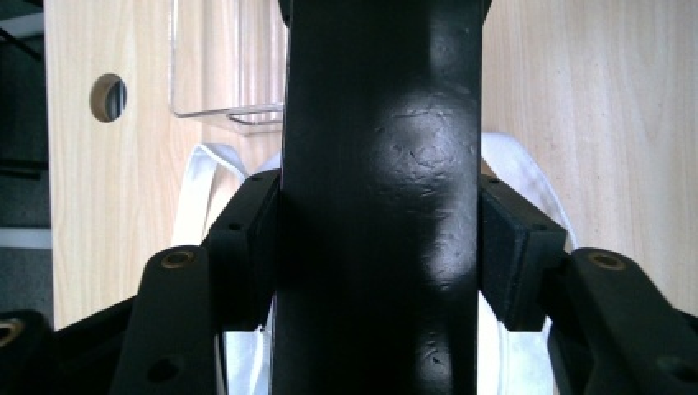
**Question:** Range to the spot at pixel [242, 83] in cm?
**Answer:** About 31.2 centimetres

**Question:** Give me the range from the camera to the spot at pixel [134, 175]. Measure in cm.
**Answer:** About 34.5 centimetres

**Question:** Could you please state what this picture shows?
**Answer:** The picture shows a black gripper and a scuffed black panel above a light wooden surface, with a white fabric item and a clear plastic container partly visible behind them.

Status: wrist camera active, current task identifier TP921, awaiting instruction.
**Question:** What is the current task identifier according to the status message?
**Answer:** The current task identifier is TP921.

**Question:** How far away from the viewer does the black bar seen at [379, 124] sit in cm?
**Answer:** About 8.8 centimetres

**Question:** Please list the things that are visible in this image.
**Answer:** The view contains a black gripper, a long black panel with a scuffed surface, a clear plastic container, a white fabric item with straps, and a light wooden surface with a round hole.

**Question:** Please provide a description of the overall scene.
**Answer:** A glossy, scuffed black panel occupies the centre of the view, with black gripper parts on either side of it. Beneath them is a light wooden surface on which a white fabric item with straps and a clear plastic container can be partly seen. A round hole is visible in the wood, and a dark floor appears beyond its left edge.

